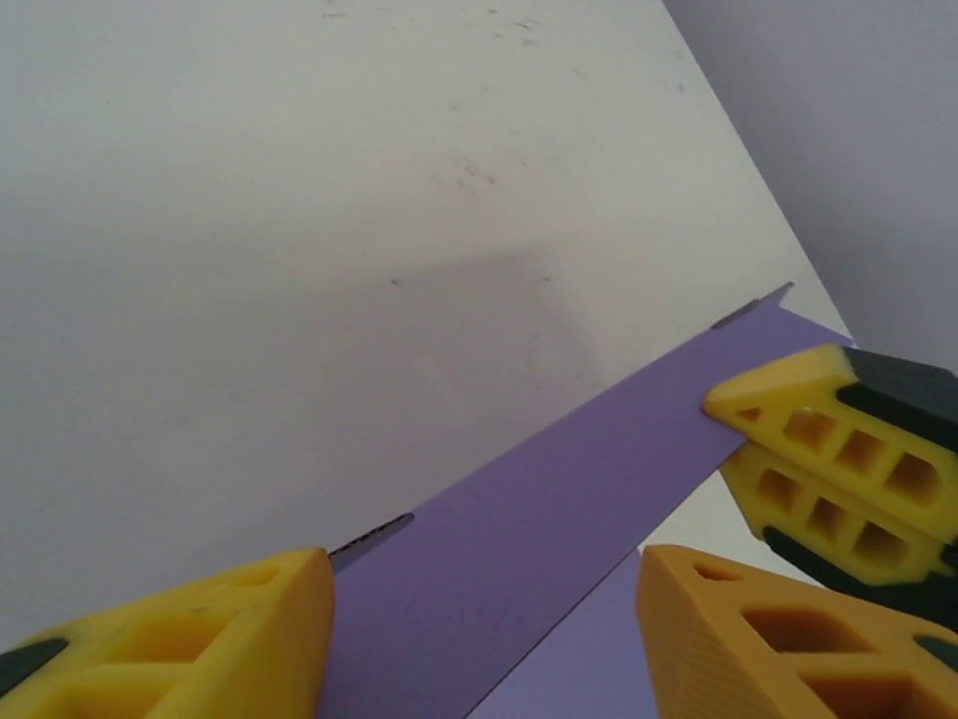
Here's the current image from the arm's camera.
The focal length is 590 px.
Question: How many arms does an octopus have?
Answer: An octopus has eight arms.

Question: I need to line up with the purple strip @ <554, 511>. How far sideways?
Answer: Roughly 1.5 cm right.

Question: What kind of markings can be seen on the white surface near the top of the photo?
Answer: The white surface has small dark scuffs and specks on it.

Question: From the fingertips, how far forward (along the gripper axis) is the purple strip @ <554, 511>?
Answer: The purple strip @ <554, 511>: 3.3 cm.

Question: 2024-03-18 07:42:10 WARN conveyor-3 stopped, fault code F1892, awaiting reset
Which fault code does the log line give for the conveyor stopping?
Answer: The log line gives the fault code F1892.

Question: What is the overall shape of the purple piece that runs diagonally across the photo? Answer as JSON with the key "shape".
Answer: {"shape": "long flat strip"}

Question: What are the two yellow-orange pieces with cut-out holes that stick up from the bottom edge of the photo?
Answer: They are the fingers of the gripper that the camera is mounted with.

